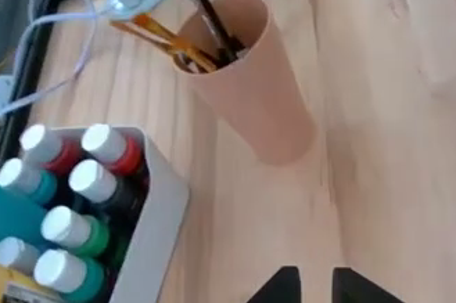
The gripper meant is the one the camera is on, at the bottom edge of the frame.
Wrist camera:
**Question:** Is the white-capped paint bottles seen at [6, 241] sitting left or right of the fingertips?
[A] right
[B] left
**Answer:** [B]

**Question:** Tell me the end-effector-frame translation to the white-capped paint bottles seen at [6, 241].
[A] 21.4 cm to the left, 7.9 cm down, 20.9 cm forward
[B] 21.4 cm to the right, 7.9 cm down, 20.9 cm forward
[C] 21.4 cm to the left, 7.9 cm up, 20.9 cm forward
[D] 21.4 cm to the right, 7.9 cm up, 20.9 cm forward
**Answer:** [A]

